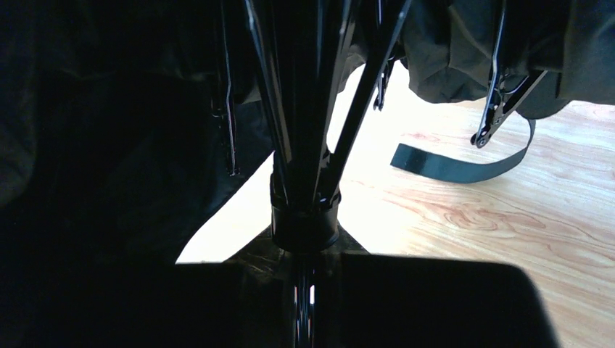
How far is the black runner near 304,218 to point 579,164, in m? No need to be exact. 0.33 meters
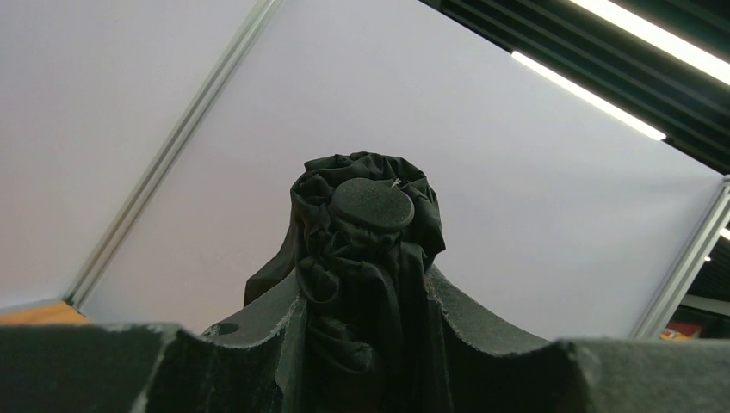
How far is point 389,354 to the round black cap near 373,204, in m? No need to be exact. 0.04 meters
